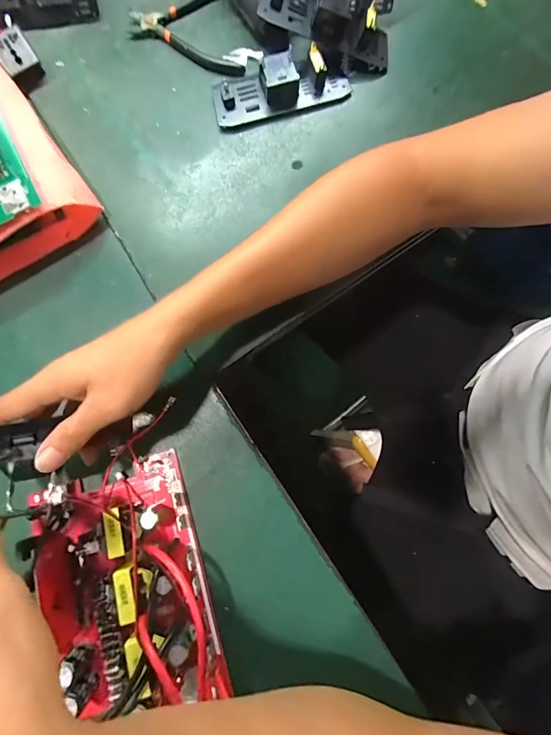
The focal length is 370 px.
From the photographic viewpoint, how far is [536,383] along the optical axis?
0.352 metres

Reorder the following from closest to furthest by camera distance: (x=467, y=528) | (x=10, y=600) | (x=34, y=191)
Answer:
(x=10, y=600), (x=34, y=191), (x=467, y=528)

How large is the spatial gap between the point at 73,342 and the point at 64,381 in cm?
10.6

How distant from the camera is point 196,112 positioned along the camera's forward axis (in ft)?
1.205

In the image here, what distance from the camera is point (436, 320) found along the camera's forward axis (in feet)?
1.557

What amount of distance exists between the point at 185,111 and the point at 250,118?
2.78 inches

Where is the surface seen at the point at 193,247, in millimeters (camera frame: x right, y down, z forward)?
(-83, -122, 355)

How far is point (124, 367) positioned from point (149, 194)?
0.699 ft

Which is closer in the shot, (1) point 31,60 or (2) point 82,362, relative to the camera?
(2) point 82,362

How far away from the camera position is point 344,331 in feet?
1.683

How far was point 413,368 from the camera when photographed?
462 mm

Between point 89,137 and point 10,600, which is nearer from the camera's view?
point 10,600

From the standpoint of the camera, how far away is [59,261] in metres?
0.348

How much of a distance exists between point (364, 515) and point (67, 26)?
68.5 cm

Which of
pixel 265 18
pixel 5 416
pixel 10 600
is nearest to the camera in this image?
pixel 10 600

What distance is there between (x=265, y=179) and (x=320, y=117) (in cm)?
9.1

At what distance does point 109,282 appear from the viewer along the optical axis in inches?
13.71

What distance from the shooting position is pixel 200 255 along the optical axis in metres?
0.353

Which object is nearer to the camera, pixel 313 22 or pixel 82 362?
pixel 82 362

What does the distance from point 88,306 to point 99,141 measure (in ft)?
0.607

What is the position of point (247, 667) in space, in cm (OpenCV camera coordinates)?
(-2.3, 22.7, 29.7)

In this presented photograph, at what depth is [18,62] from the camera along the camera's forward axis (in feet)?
1.159

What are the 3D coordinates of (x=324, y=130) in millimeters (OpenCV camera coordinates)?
(51, -252, 371)
